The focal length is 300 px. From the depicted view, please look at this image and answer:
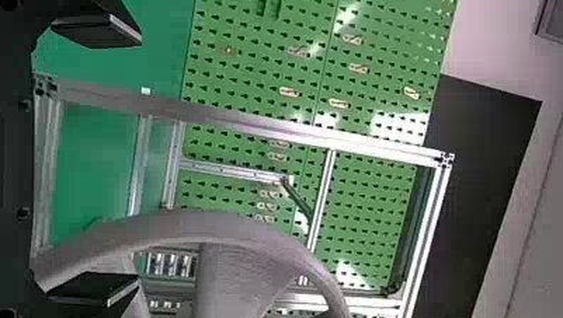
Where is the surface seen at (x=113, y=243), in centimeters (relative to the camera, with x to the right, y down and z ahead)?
(-9.7, 4.9, 17.6)

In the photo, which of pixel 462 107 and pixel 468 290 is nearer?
pixel 462 107

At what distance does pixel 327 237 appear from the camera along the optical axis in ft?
4.15

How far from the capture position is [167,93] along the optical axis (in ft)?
2.97

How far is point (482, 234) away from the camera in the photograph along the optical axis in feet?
4.91

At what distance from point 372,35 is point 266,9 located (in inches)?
16.70

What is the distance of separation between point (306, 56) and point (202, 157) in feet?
1.78

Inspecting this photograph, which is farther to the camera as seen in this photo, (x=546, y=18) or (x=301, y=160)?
(x=546, y=18)

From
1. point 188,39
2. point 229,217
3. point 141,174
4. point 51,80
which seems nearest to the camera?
point 229,217

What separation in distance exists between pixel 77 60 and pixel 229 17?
2.511 feet

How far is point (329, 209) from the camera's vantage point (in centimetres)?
124.6

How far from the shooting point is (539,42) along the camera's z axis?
4.589 feet

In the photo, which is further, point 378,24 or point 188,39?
point 378,24

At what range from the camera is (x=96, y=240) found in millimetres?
177

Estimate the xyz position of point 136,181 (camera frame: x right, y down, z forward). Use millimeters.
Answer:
(-312, 48, 657)

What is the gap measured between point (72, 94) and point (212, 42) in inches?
34.41

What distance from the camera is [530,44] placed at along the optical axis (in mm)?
1391

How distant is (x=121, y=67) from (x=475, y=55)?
1.46m

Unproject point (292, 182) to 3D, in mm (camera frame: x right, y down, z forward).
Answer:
(45, 94, 1190)

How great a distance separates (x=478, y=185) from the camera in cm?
143.4

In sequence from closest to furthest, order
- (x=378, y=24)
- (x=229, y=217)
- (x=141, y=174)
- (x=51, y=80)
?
1. (x=229, y=217)
2. (x=51, y=80)
3. (x=141, y=174)
4. (x=378, y=24)

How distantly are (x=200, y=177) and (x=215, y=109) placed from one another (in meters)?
0.88

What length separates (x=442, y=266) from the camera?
1.49 metres
